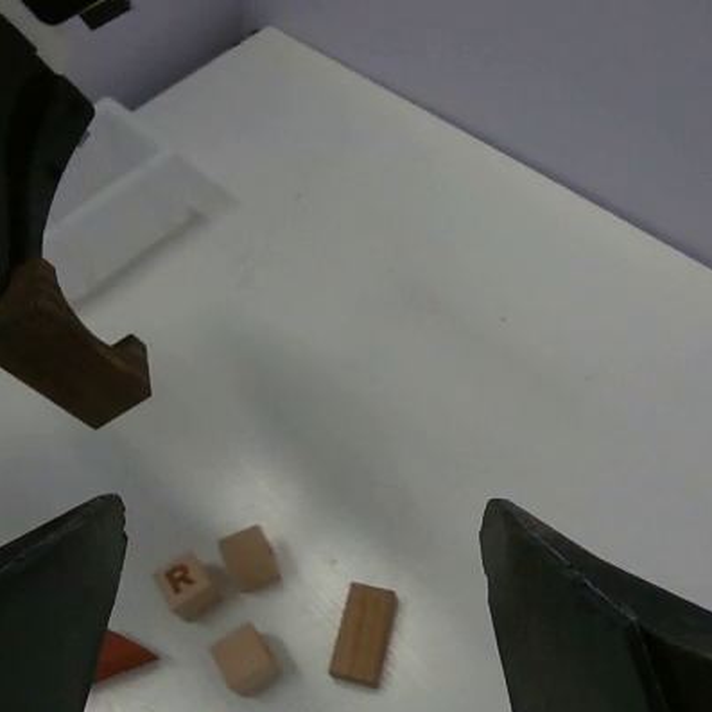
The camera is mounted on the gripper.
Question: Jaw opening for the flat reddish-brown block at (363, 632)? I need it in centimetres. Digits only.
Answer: 3.1

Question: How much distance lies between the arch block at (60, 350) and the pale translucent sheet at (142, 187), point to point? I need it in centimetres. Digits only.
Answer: 41.2

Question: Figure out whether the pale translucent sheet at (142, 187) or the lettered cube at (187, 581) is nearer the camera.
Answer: lettered cube

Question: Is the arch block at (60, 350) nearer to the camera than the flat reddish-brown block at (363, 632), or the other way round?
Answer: arch block

